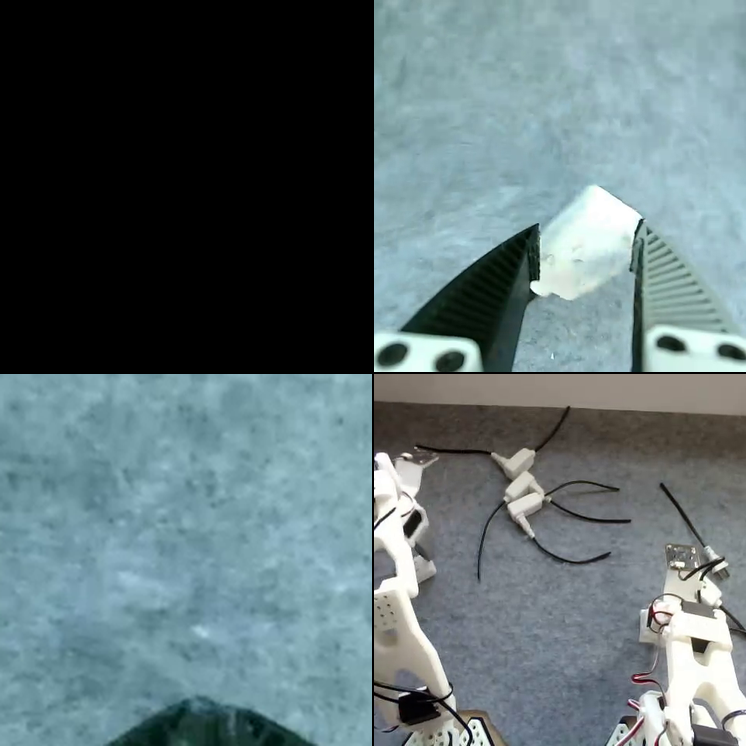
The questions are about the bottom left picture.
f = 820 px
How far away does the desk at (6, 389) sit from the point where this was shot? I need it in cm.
11.1 centimetres
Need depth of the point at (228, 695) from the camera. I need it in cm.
11.9 centimetres
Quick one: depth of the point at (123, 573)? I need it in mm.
116 millimetres
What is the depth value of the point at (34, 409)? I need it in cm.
11.1 centimetres
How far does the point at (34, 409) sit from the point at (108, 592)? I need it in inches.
1.0 inches
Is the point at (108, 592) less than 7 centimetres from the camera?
no
